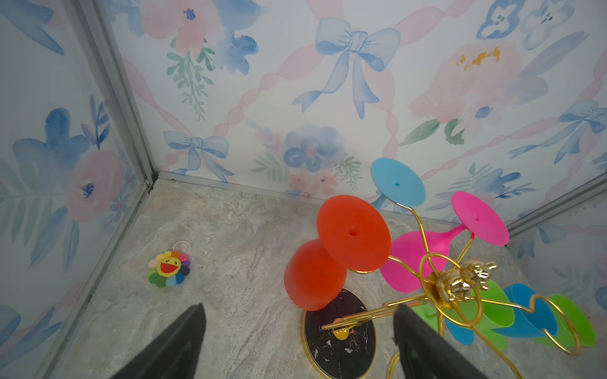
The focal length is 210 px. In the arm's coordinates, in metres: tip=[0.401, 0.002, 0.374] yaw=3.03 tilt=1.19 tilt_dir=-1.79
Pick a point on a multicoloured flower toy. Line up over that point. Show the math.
Multicoloured flower toy: pixel (169, 267)
Going straight down, the gripper lands at: (240, 371)
Gap right in the image ≈ -0.157 m
Gap up in the image ≈ 0.144 m
Image right, in the arm's axes = (cos(yaw), sin(yaw)) = (cos(3.03), sin(3.03)) = (-0.994, 0.111)
Image up, in the arm's axes = (-sin(yaw), cos(yaw)) = (-0.111, -0.994)
Move = gap right × image right + gap up × image up = -0.157 × (-0.994, 0.111) + 0.144 × (-0.111, -0.994) = (0.140, -0.161) m
Goal = tip + move = (0.401, 0.002) + (0.140, -0.161) = (0.541, -0.159) m
Length of the move = √(0.140² + (-0.161)²) = 0.213 m
Already lined up (within 0.02 m)? 0.213 ≥ 0.02, so no
